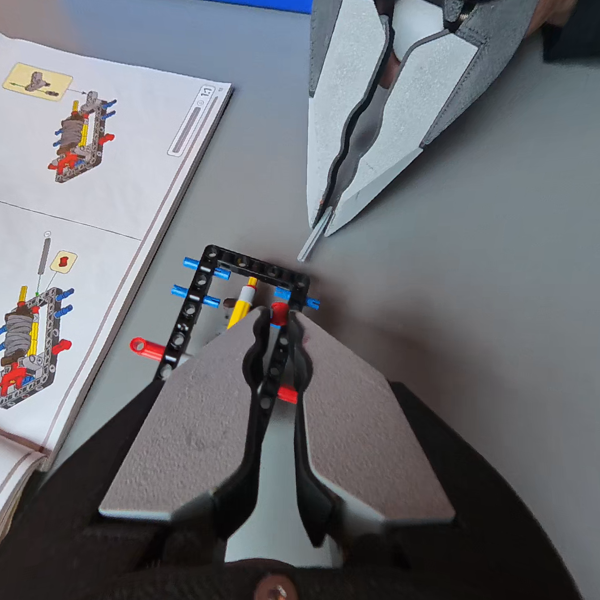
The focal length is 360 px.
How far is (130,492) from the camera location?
6.1 cm

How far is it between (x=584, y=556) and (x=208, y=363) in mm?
188

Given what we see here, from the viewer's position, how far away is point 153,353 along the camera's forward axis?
6.34 inches

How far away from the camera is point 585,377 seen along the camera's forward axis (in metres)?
0.186

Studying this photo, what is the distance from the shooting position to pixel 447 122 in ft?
0.601

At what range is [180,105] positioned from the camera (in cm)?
26.7

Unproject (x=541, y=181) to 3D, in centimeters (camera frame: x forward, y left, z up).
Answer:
(23.6, -14.2, 6.6)

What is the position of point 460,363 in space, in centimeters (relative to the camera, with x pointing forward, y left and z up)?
(19.1, -8.3, -3.6)

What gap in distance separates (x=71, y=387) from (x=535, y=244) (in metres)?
0.270

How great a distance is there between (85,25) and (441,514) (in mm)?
406

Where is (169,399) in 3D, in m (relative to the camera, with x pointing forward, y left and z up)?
(0.085, 0.033, -0.026)

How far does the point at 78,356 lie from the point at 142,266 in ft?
0.209

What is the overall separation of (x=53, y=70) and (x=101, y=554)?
1.144ft

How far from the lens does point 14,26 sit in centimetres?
31.6

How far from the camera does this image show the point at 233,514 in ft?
0.216

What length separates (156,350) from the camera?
0.161 m

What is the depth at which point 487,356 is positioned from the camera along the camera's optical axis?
0.192 meters
